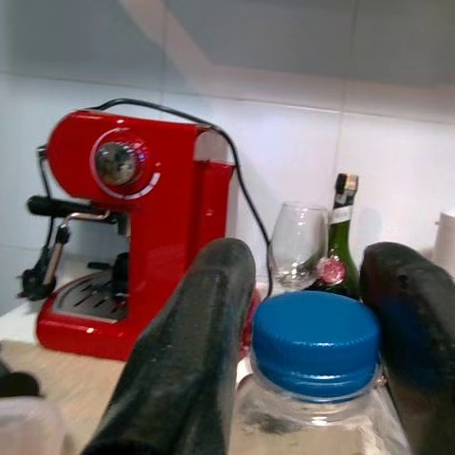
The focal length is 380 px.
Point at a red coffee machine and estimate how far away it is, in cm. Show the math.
Pixel: (154, 177)
Opposite edges: (107, 358), (140, 118)
Size in pixels = √((140 − 107)² + (358 − 118)²) = 242 px
Real size ≈ 26.8 cm
Depth = focal length × real size ÷ size in pixels = 380 × 26.8 ÷ 242 = 42.1 cm
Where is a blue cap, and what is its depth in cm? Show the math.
Pixel: (316, 343)
Opposite edges: (253, 340), (378, 348)
Size in pixels = √((378 − 253)² + (348 − 340)²) = 125 px
Real size ≈ 2.6 cm
Depth = focal length × real size ÷ size in pixels = 380 × 2.6 ÷ 125 = 7.9 cm
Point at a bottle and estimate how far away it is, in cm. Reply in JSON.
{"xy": [307, 402], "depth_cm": 7.5}
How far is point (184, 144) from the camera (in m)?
0.411
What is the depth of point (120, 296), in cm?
52.8
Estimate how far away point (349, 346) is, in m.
0.075
